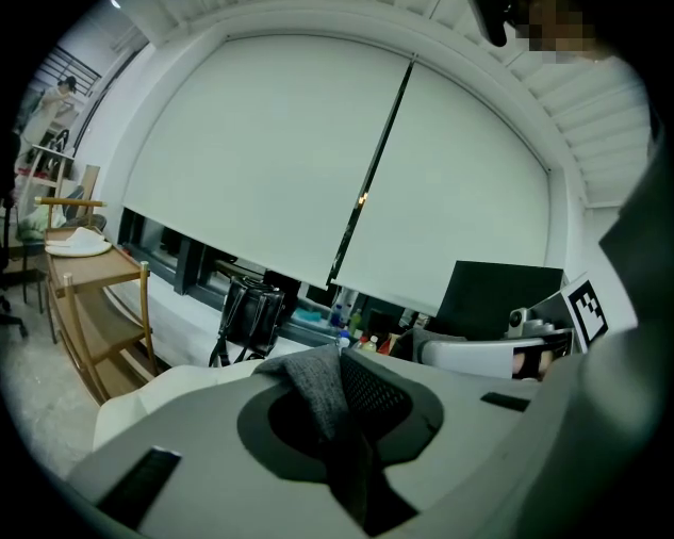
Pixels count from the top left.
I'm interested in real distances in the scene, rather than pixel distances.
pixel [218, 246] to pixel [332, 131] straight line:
775mm
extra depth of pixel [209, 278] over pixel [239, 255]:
245mm
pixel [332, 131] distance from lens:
634mm
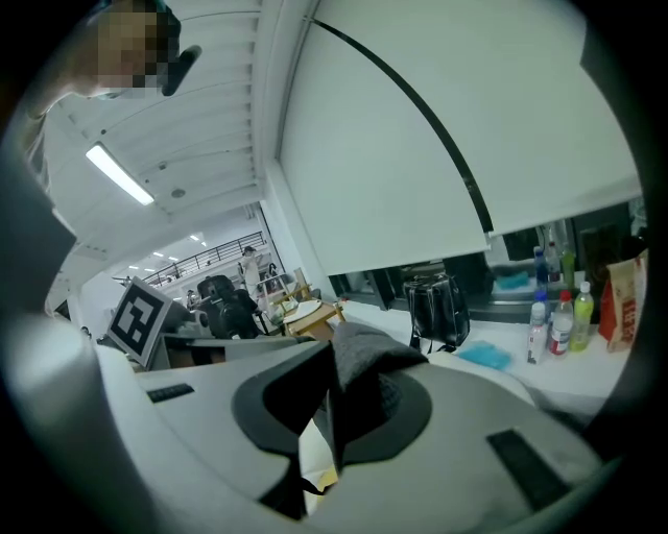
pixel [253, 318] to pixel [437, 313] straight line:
1496mm
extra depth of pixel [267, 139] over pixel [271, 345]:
1388mm
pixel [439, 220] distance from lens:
527mm
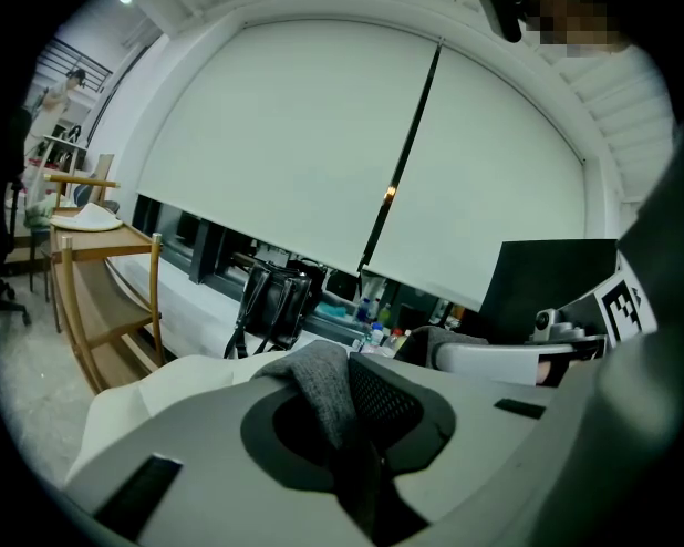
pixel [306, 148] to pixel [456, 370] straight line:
826mm
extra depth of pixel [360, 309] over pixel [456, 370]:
955mm
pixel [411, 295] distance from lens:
1128mm
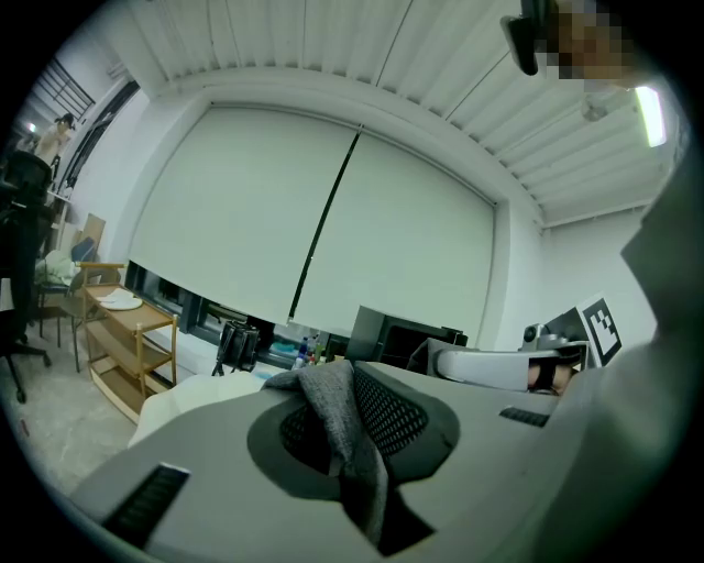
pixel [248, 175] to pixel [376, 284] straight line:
1289mm
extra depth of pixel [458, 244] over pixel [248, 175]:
344mm
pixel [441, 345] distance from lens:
143mm
